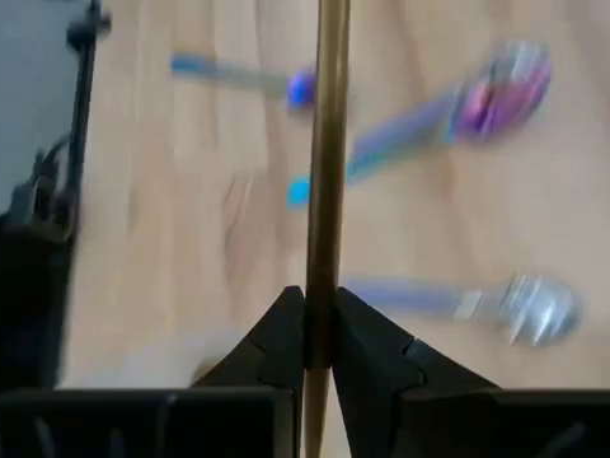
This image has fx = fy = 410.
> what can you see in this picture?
a gold rod between black gripper fingers, with some blurry shiny utensils on a wooden surface and dark equipment off to the left.
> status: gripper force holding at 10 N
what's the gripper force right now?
10 N
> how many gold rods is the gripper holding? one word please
one
> From where this photo was taken, how far away is the point at (325, 140) (mm)?
91 mm
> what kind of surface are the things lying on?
a light wooden tabletop
